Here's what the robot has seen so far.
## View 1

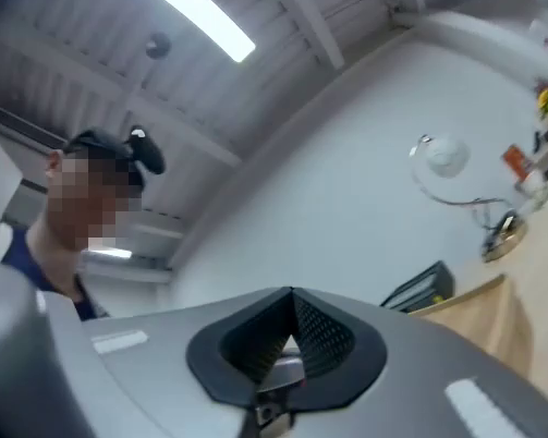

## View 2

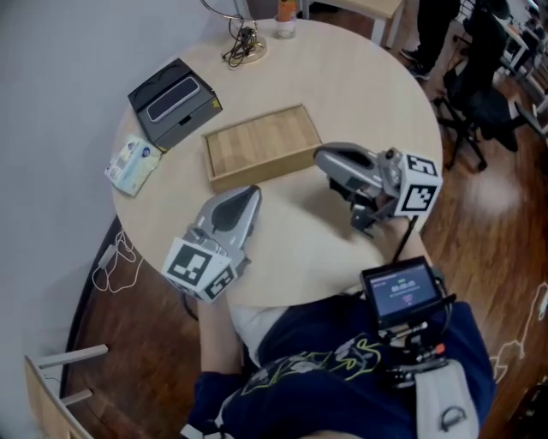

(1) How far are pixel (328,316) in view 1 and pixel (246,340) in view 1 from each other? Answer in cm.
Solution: 4.1 cm
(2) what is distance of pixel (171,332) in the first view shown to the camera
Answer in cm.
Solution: 5.6 cm
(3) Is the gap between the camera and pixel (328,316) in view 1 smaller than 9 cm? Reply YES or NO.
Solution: YES
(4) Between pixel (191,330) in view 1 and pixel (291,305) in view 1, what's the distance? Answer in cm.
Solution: 6.1 cm
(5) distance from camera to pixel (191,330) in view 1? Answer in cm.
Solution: 5.9 cm
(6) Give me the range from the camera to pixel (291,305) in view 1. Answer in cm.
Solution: 9.8 cm
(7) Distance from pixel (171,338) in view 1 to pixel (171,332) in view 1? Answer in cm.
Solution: 0.4 cm
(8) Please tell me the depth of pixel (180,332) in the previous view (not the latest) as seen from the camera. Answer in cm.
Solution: 5.7 cm
